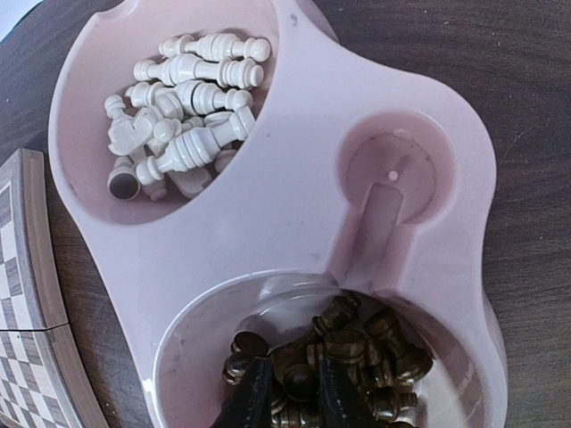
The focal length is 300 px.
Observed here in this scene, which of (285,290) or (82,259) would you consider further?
(82,259)

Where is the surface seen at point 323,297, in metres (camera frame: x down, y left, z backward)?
(0.035, -0.014, -0.121)

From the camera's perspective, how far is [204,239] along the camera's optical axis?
0.092 m

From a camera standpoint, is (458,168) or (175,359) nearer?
(458,168)

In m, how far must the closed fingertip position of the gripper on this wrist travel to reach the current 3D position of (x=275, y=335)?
0.035

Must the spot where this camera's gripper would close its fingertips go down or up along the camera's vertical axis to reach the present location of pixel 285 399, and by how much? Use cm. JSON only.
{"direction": "down", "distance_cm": 1.7}

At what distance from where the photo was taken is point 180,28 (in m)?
0.138

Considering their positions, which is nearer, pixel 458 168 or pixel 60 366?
pixel 458 168

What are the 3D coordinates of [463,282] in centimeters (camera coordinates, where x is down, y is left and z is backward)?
(1.9, -4.8, -7.2)

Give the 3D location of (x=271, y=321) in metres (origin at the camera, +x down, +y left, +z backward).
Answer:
(0.048, 0.008, -0.126)

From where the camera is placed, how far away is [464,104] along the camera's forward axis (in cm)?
7.3

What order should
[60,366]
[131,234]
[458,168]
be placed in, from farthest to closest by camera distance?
1. [60,366]
2. [131,234]
3. [458,168]

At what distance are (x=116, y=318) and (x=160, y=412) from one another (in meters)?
0.092

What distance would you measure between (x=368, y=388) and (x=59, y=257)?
8.89 inches

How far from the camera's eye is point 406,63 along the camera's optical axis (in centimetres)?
12.4

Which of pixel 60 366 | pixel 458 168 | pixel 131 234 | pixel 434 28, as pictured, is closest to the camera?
pixel 458 168

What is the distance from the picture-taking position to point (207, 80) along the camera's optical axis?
136mm

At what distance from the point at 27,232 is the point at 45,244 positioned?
0.71 inches

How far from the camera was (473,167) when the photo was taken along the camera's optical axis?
0.237 feet

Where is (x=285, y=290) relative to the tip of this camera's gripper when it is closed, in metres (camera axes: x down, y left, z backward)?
(-0.023, 0.004, -0.027)

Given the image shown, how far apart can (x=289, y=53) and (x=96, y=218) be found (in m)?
0.097

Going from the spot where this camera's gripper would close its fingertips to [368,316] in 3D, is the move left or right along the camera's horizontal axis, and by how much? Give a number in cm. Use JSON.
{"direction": "right", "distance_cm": 2.9}

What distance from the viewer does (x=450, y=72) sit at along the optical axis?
119 millimetres

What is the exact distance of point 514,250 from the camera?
11.1 cm

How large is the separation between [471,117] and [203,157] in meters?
0.101

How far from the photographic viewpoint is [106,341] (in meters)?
0.170

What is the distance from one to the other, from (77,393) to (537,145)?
1.081ft
